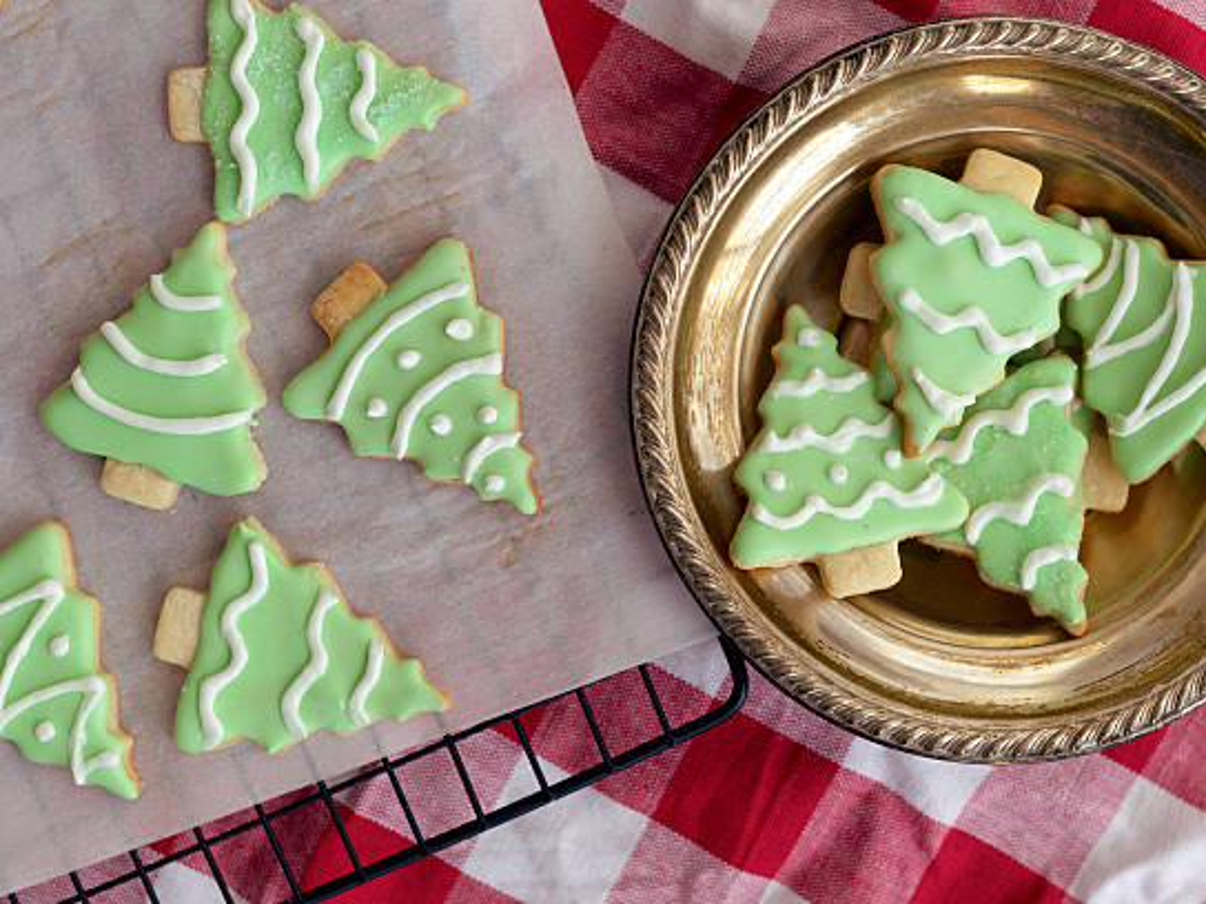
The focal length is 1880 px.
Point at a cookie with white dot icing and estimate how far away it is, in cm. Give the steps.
Position in the image: (830, 464)
Edges: (788, 311), (879, 588)
Size in pixels = √((879 - 788)² + (588 - 311)²) = 292 px
Real size ≈ 8.6 cm
Distance from the camera = focal length × real size / size in pixels = 1880 × 8.6 / 292 = 55.4 cm
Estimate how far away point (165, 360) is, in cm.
55.8
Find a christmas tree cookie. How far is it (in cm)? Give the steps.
Position in the image: (967, 282)
Edges: (921, 448), (1000, 156)
Size in pixels = √((1000 - 921)² + (448 - 156)²) = 302 px
Real size ≈ 8.9 cm
Distance from the camera = focal length × real size / size in pixels = 1880 × 8.9 / 302 = 55.4 cm
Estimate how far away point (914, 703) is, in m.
0.555
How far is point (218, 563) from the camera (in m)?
0.568
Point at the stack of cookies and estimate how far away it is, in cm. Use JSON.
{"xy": [994, 391], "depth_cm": 56.1}
